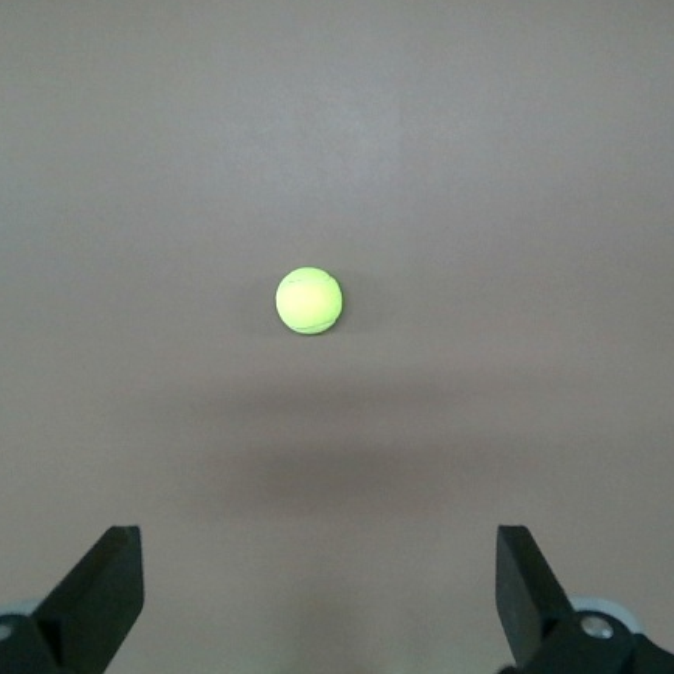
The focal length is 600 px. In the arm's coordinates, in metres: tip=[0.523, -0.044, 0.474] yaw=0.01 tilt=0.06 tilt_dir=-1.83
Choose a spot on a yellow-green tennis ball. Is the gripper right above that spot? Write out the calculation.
Yellow-green tennis ball: at (308, 300)
Spot straight below the gripper: (356, 300)
Gap right in the picture ≈ -0.046 m
Gap up in the picture ≈ 0.006 m
Picture right, in the arm's axes = (cos(yaw), sin(yaw)) = (cos(0.01), sin(0.01)) = (1.000, 0.010)
Picture up, in the arm's axes = (-sin(yaw), cos(yaw)) = (-0.010, 1.000)
Move = gap right × picture right + gap up × picture up = -0.046 × (1.000, 0.010) + 0.006 × (-0.010, 1.000) = (-0.046, 0.006) m
New position = tip + move = (0.523, -0.044) + (-0.046, 0.006) = (0.477, -0.038) m
Length of the move = √((-0.046)² + 0.006²) = 0.046 m
Lined up (within 0.02 m)? 0.046 ≥ 0.02, so no
